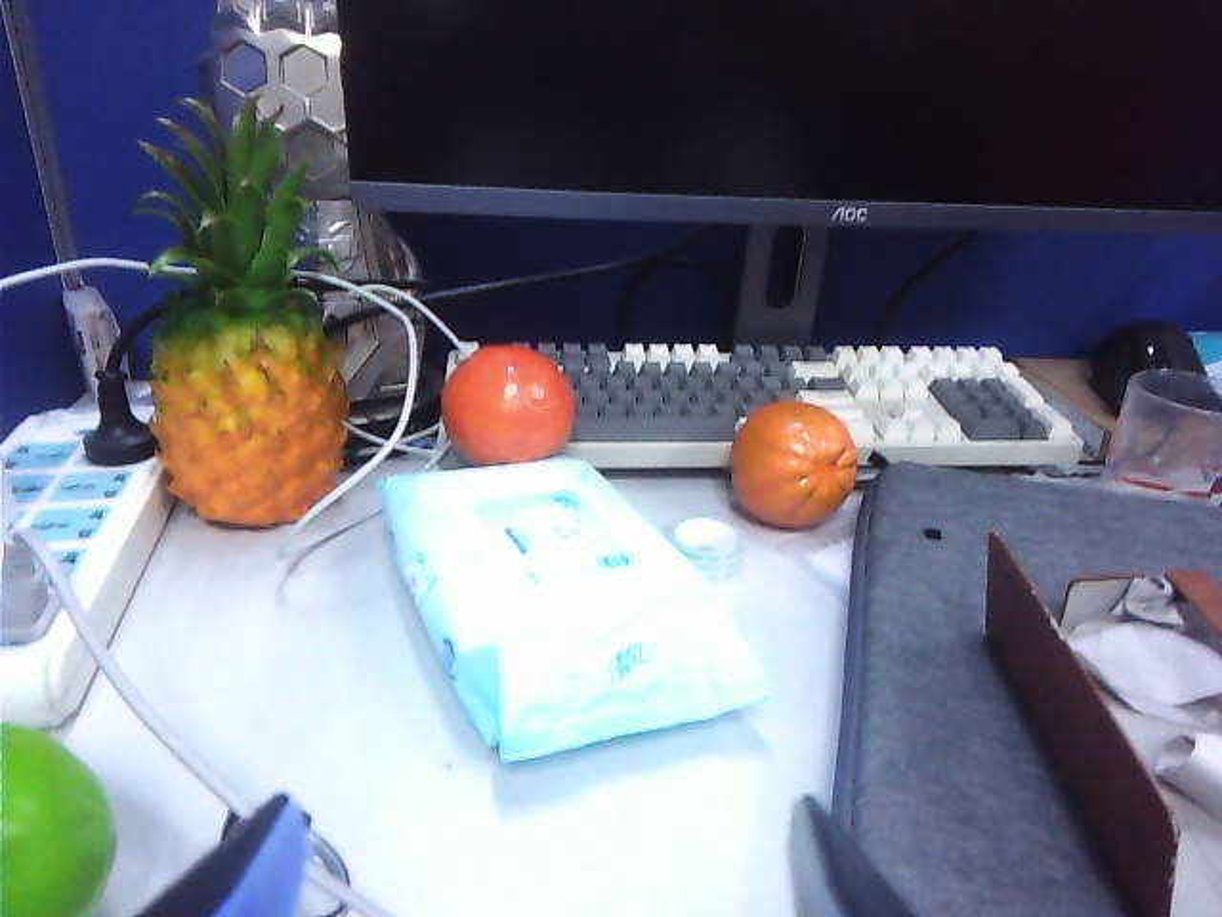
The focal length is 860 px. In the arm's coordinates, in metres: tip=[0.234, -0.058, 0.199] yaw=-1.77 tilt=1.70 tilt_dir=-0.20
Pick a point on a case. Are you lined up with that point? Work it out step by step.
Case: pixel (1079, 734)
Spot straight below the gripper: below the picture
Error right in the picture ≈ 0.168 m
Error up in the picture ≈ 0.177 m
Picture right, in the arm's axes = (cos(yaw), sin(yaw)) = (cos(-1.77), sin(-1.77)) = (-0.198, -0.980)
Picture up, in the arm's axes = (-sin(yaw), cos(yaw)) = (0.980, -0.198)
Move = error right · picture right + error up · picture up = 0.168 · (-0.198, -0.980) + 0.177 · (0.980, -0.198) = (0.140, -0.200) m
New position = tip + move = (0.234, -0.058) + (0.140, -0.200) = (0.374, -0.258) m
Distance to move = √(0.140² + (-0.200)²) = 0.244 m
Lined up (within 0.02 m)? 0.244 ≥ 0.02, so no
